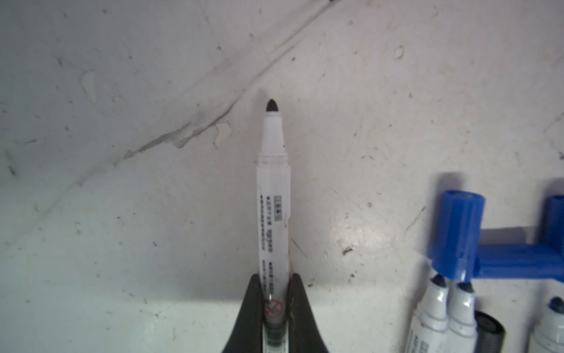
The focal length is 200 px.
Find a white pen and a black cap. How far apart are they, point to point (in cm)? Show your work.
White pen: at (273, 199), depth ≈ 7.3 cm
Black cap: at (489, 333), depth ≈ 9.3 cm
Gap in the image plane ≈ 11.8 cm
Depth gap = 9.3 − 7.3 = 2.0 cm
Total distance = √(gap in the image plane² + depth gap²) = √(11.8² + 2.0²) = 12.0 cm
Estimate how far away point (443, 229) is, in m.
0.084
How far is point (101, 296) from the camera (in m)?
0.101
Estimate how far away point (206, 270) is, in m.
0.098
